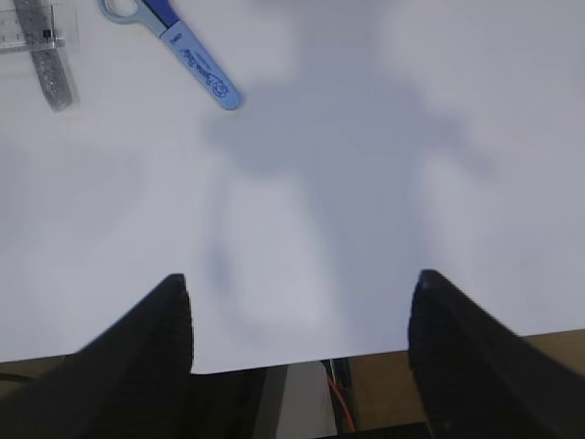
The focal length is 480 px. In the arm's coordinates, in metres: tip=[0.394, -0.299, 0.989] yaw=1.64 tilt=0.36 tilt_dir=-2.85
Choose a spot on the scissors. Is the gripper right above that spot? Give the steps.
Scissors: pixel (154, 13)
Going straight down, the gripper lands at: (317, 200)
Error right in the image ≈ -0.109 m
Error up in the image ≈ 0.127 m
Image right, in the arm's axes = (cos(yaw), sin(yaw)) = (cos(1.64), sin(1.64)) = (-0.069, 0.998)
Image up, in the arm's axes = (-sin(yaw), cos(yaw)) = (-0.998, -0.069)
Move = error right * image right + error up * image up = -0.109 * (-0.069, 0.998) + 0.127 * (-0.998, -0.069) = (-0.119, -0.118) m
Goal = tip + move = (0.394, -0.299) + (-0.119, -0.118) = (0.275, -0.417) m
Length of the move = sqrt((-0.119)^2 + (-0.118)^2) = 0.168 m
Lined up (within 0.02 m)? 0.168 >= 0.02, so no
